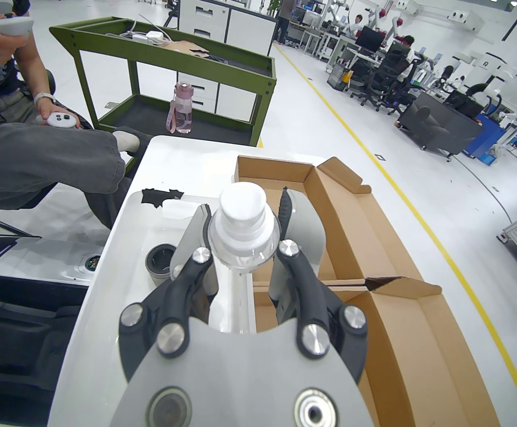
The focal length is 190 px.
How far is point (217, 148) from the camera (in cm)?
59.9
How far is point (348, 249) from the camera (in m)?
0.38
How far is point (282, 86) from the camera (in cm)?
316.2
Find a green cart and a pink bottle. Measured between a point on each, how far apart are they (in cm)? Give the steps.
Green cart: pixel (162, 53), depth: about 55.8 cm
Pink bottle: pixel (182, 107), depth: about 86.0 cm
Difference in the image plane: about 4.7 cm
Depth difference = 86.0 - 55.8 = 30.2 cm
Total distance = sqrt(difference in the image plane^2 + depth difference^2) = sqrt(4.7^2 + 30.2^2) = 30.6 cm
